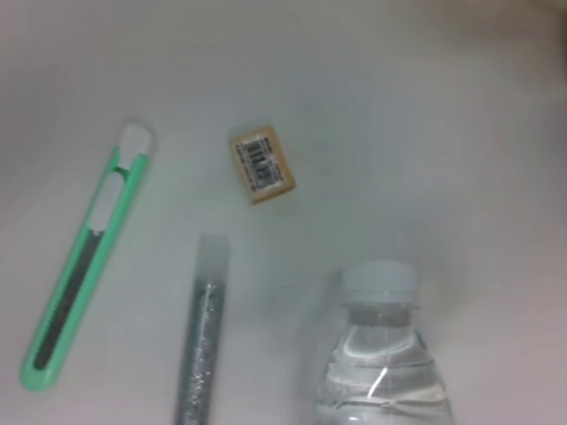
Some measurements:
object length the eraser	32 millimetres
direct distance the eraser near (x=262, y=166)–the bottle near (x=382, y=371)	103 millimetres
grip width for the eraser	22 millimetres
